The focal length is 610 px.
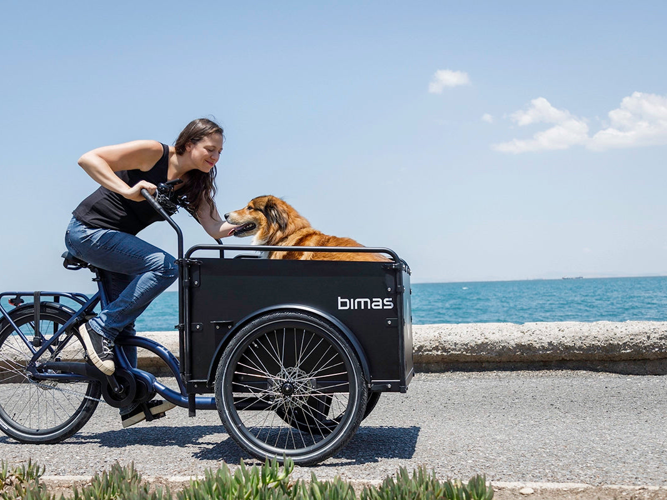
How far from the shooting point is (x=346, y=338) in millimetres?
3181

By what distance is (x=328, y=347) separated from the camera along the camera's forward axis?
3291 millimetres

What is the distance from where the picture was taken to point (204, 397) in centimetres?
351

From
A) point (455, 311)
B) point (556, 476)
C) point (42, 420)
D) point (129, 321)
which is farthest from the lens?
point (455, 311)

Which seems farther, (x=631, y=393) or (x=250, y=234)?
(x=250, y=234)

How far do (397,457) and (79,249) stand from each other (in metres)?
2.27

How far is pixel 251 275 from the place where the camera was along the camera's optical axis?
3.29 metres

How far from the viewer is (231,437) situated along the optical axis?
10.7 feet

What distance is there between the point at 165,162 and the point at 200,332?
1177 millimetres

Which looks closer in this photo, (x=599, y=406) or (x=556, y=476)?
(x=556, y=476)

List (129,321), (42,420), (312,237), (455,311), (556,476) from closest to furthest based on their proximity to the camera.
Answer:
(556,476) < (129,321) < (42,420) < (312,237) < (455,311)

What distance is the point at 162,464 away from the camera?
3.28m

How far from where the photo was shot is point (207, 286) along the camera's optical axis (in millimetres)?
3308

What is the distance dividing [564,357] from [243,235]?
127 inches

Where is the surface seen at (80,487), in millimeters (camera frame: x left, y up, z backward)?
(1118, -1050, -2681)

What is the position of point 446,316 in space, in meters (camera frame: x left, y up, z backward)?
(-7.63, -4.50, -41.36)

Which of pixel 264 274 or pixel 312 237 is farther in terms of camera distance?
pixel 312 237

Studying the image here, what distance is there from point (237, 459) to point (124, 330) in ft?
3.85

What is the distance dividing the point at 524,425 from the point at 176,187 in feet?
9.07

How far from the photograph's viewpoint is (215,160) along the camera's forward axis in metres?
3.87

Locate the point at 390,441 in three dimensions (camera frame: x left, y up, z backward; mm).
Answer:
(-348, -1175, -3749)

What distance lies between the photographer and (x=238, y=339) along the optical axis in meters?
3.21

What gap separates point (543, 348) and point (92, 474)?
412cm
